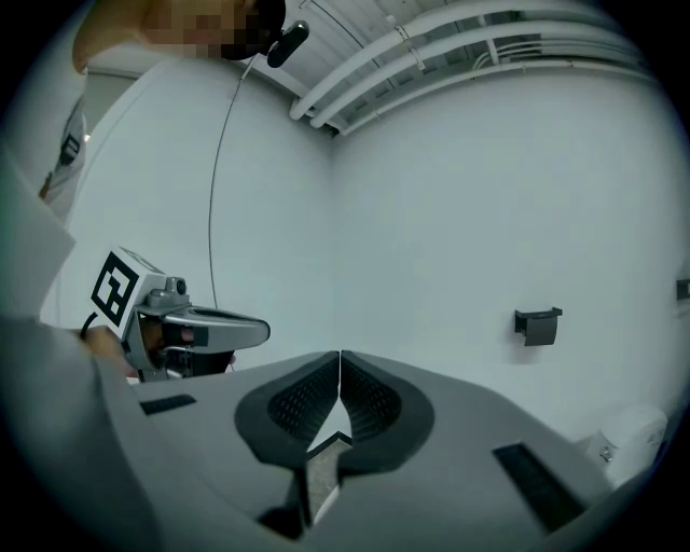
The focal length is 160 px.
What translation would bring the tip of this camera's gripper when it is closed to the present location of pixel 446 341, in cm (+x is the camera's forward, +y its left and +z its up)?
(55.8, -49.3, -26.6)

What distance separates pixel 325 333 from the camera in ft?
3.479

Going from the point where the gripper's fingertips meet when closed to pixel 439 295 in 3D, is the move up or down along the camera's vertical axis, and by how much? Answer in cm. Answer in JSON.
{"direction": "down", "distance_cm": 5.3}

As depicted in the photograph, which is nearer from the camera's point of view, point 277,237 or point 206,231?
point 206,231

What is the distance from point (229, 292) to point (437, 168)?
1.233 metres

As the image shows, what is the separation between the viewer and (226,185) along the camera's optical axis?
66.3 centimetres

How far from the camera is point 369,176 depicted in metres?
1.032

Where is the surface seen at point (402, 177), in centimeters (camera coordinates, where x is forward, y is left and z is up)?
(86.8, -35.3, 58.3)

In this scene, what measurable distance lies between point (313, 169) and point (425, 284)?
112.9 centimetres

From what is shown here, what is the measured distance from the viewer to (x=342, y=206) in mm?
1172

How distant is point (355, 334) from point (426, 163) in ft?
3.711

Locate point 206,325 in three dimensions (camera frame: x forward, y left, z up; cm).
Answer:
(10.3, 10.9, -4.0)

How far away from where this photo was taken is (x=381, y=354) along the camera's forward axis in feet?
2.897

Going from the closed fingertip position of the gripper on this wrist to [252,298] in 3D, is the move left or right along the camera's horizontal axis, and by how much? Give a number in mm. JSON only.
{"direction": "left", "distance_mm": 443}

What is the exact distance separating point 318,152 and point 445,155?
3.263ft

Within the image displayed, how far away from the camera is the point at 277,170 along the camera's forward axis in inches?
35.07

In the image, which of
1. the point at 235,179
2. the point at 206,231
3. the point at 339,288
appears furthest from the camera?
the point at 339,288

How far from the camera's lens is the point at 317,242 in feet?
3.589

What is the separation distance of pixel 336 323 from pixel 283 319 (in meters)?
0.407

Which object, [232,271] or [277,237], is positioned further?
[277,237]

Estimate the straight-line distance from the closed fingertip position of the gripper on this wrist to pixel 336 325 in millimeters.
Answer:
1058

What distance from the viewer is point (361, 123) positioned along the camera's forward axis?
1057 millimetres

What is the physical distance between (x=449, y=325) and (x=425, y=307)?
14.0 centimetres

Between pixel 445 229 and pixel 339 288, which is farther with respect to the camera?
pixel 339 288

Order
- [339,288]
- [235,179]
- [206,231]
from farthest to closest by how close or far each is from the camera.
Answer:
[339,288]
[235,179]
[206,231]

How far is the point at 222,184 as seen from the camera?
0.645 metres

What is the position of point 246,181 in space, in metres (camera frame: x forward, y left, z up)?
(0.740, 0.533, 0.504)
